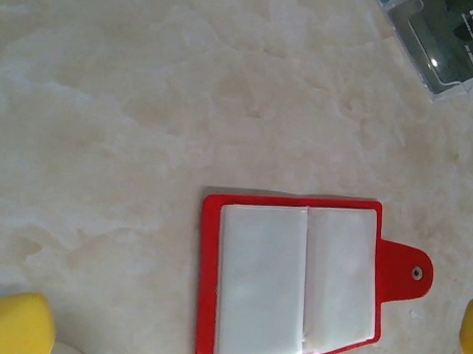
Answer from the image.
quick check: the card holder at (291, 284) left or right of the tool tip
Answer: Right.
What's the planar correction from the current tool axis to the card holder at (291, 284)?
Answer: 0.022 m right, 0.106 m down.
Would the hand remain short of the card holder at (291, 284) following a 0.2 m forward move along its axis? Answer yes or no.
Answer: No.
